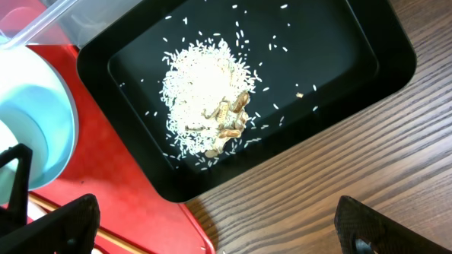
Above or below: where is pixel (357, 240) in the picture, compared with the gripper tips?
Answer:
below
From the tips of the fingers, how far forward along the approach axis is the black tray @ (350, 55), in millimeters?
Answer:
176
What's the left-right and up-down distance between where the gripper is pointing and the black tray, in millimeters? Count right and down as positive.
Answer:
[132, -25]
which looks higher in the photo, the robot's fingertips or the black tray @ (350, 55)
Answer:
the black tray @ (350, 55)
